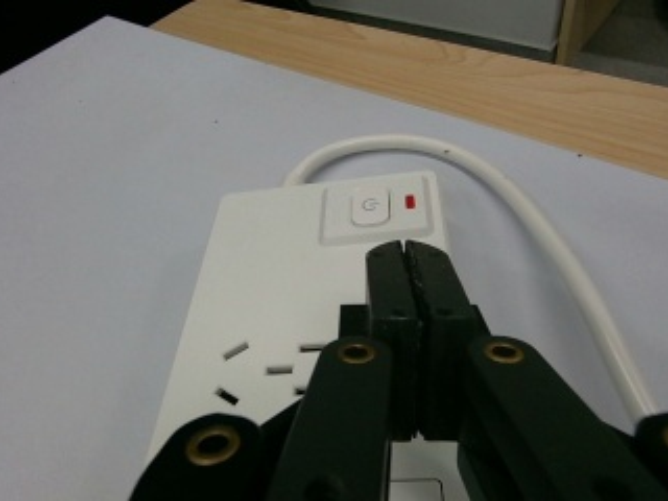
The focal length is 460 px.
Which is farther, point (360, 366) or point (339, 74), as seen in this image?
point (339, 74)

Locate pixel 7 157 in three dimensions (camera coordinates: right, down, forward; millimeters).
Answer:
(-198, -56, 288)

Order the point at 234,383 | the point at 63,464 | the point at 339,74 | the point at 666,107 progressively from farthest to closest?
1. the point at 339,74
2. the point at 666,107
3. the point at 63,464
4. the point at 234,383

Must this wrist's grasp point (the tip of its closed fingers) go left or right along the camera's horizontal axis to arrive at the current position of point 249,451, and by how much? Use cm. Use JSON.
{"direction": "left", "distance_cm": 2.7}

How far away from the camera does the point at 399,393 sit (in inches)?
3.04

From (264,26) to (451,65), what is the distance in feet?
0.58

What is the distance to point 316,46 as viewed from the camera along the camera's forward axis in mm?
342

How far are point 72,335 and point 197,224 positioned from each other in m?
0.07

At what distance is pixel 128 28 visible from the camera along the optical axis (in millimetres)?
378

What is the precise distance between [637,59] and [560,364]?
142.7 centimetres

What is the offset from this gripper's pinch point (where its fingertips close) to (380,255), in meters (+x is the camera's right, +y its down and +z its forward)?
(-0.005, -0.005, -0.001)

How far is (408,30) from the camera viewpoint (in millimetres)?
1453

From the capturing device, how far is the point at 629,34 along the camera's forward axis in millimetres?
1275

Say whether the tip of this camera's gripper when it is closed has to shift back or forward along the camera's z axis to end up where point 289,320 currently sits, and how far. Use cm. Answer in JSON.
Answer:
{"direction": "forward", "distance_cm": 2.7}

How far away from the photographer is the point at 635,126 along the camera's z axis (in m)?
0.22

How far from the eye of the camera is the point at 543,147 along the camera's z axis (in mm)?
195

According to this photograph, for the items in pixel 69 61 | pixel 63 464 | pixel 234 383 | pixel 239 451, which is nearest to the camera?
pixel 239 451

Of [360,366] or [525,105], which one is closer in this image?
[360,366]

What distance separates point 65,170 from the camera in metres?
0.27

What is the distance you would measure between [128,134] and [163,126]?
22 millimetres

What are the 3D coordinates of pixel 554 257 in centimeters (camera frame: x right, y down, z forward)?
(7.3, 0.2, 14.6)

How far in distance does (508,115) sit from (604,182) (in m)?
0.09

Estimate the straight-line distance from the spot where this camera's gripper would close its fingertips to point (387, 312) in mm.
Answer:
33

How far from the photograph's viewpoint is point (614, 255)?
0.15m

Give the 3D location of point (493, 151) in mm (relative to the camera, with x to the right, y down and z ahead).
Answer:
(73, -45, 201)

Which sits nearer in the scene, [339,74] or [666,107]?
[666,107]

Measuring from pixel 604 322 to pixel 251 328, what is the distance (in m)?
0.10
